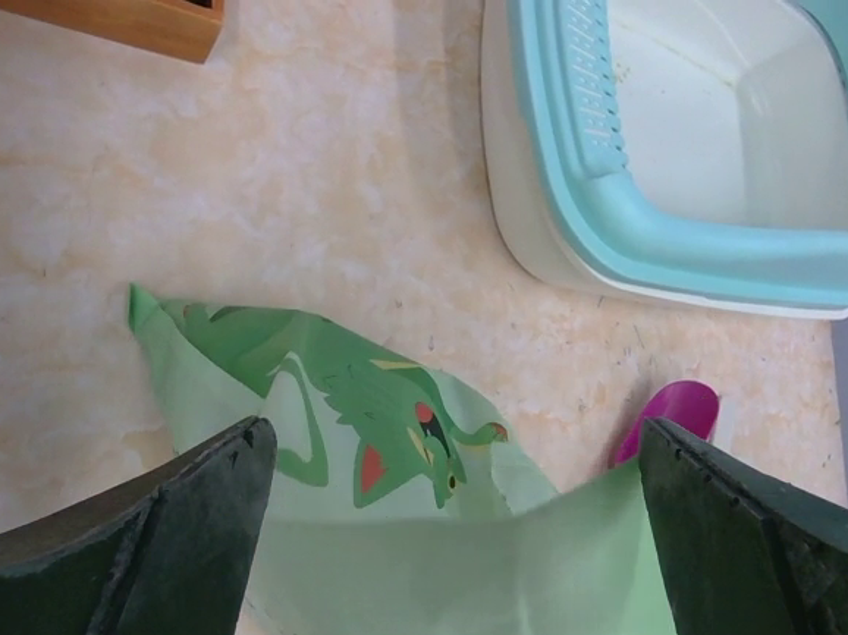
the purple scoop at <684, 402> left/right of gripper = right
the purple scoop at <684, 402> forward separation from the gripper tips along the approach axis = 238 millimeters
